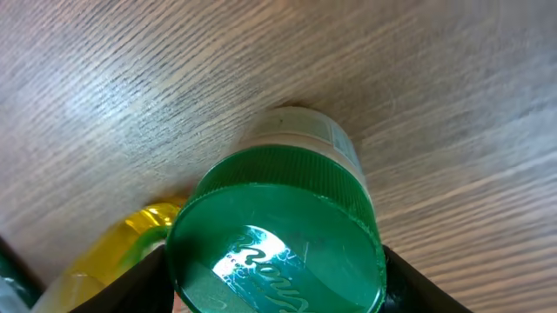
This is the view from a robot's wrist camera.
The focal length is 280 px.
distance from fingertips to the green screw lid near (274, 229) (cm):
2.4
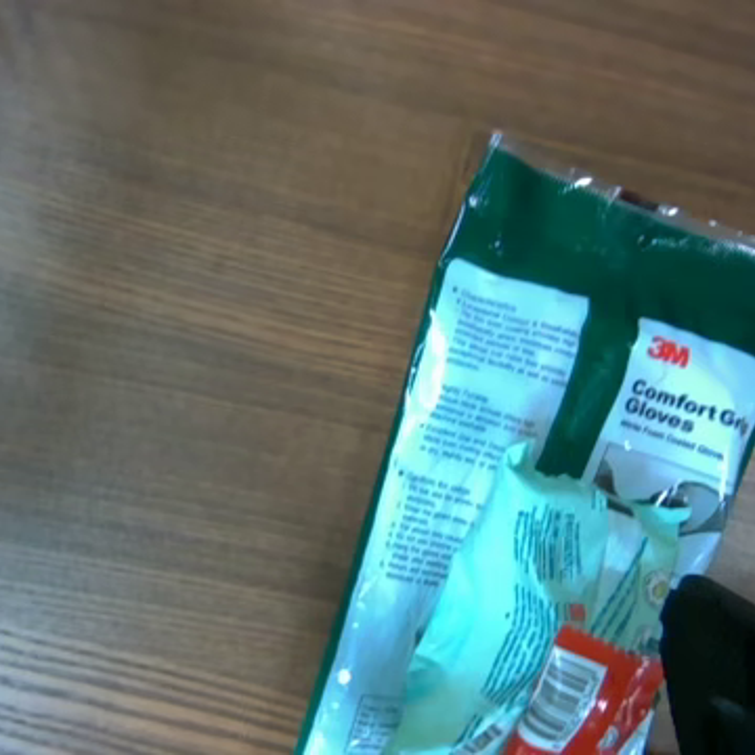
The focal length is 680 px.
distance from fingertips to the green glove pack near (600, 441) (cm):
18.2
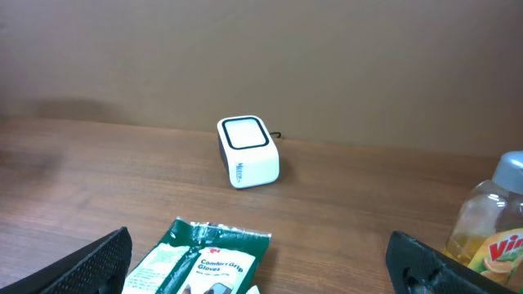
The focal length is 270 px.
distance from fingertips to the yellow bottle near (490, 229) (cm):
24.2
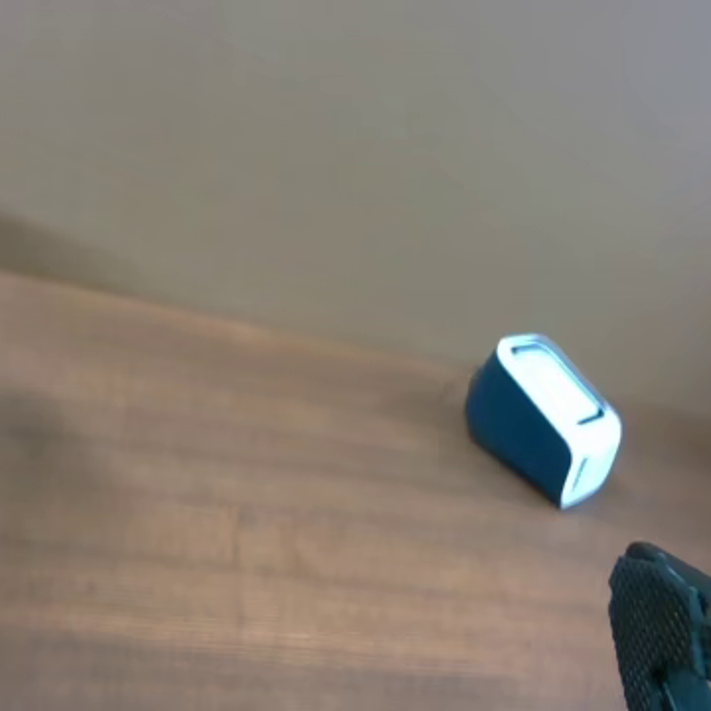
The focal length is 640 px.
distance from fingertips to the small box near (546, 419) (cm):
44.6
